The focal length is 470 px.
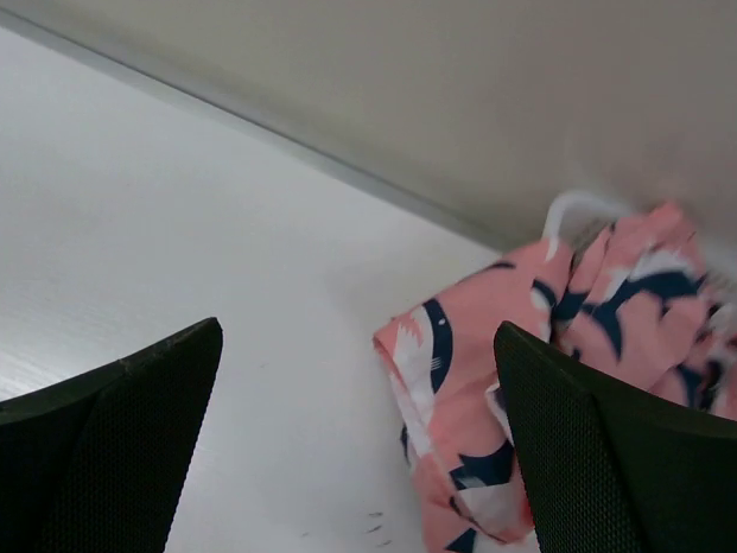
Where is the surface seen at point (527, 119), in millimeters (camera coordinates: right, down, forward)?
(130, -129, 381)

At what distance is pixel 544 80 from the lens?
346 millimetres

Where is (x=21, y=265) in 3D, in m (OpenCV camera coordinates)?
(-0.298, -0.010, 0.399)

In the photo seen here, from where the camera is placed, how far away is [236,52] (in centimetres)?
43.6

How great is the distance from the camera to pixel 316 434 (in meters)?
0.412

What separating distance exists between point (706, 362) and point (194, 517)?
1.577ft

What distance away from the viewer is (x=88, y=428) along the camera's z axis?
82 millimetres

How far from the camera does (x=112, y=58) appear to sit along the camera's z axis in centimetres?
50.8

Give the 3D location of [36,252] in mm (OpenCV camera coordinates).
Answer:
(-291, -21, 406)

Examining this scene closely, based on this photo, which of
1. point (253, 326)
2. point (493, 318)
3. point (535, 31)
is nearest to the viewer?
point (535, 31)

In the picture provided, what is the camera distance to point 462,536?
0.308 meters

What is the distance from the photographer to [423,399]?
355mm

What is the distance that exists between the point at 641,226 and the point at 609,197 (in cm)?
4.6

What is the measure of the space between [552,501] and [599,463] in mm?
27

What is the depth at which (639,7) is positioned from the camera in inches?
11.01

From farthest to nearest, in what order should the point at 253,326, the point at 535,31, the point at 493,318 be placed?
the point at 253,326
the point at 493,318
the point at 535,31

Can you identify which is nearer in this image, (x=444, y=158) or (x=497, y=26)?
(x=497, y=26)

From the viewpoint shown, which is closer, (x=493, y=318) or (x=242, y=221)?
(x=493, y=318)

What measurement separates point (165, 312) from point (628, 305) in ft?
1.369

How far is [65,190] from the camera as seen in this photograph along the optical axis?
1.425 feet

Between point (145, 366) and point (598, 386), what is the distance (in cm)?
9.7

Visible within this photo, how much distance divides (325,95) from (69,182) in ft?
0.837

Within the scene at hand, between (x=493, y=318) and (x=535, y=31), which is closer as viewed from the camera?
(x=535, y=31)
